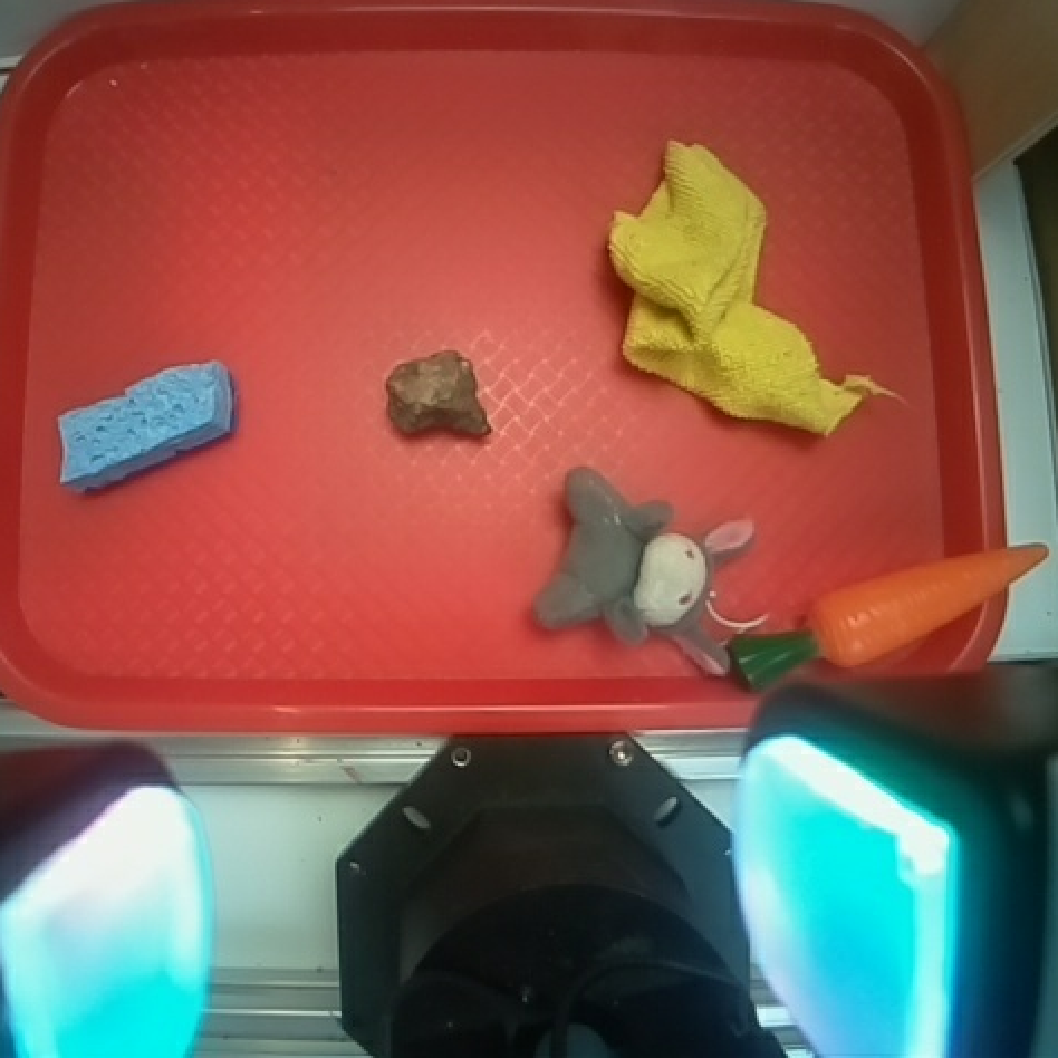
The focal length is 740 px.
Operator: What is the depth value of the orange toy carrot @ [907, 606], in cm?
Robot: 27.2cm.
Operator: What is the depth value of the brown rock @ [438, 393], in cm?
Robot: 26.6cm.
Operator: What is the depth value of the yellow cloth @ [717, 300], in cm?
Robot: 26.4cm.
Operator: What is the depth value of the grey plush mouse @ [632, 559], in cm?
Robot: 26.3cm.
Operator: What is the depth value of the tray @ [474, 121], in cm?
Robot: 30.5cm.
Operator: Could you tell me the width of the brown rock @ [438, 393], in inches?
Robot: Maybe 1.3in.
